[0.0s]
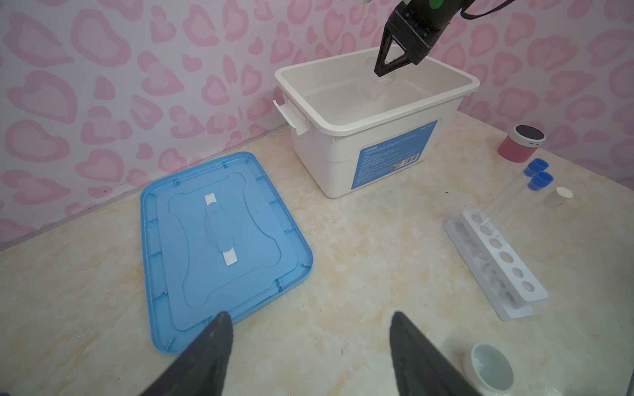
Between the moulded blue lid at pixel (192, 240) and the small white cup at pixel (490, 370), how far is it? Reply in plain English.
About 0.463 metres.

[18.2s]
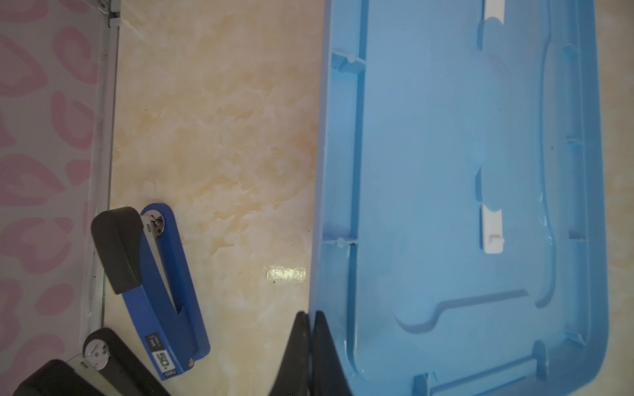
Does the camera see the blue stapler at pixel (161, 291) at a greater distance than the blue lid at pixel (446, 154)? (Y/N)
Y

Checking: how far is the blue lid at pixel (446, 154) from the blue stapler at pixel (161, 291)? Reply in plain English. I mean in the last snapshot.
They're about 0.245 metres apart.

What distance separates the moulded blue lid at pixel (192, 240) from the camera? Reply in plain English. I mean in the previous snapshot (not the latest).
About 0.396 metres from the camera.

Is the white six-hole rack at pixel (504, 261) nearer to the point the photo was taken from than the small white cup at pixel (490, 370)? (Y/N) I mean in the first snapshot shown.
N

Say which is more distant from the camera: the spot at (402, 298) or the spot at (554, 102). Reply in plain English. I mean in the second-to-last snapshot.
Looks like the spot at (554, 102).

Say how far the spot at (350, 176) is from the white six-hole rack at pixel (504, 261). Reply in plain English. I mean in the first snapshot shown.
Straight line: 0.263 metres.

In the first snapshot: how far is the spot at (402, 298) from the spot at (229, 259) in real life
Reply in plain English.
Roughly 0.281 metres in a straight line.

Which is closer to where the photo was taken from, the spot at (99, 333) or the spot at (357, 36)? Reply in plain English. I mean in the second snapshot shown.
Closer: the spot at (357, 36)

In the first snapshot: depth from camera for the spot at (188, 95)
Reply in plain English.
I'd say 0.472 metres.

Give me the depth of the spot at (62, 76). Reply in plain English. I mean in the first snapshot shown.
Approximately 0.351 metres.

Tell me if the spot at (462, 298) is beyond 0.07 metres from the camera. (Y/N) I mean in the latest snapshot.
Y

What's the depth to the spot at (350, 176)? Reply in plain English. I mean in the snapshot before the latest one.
It's 0.414 metres away.

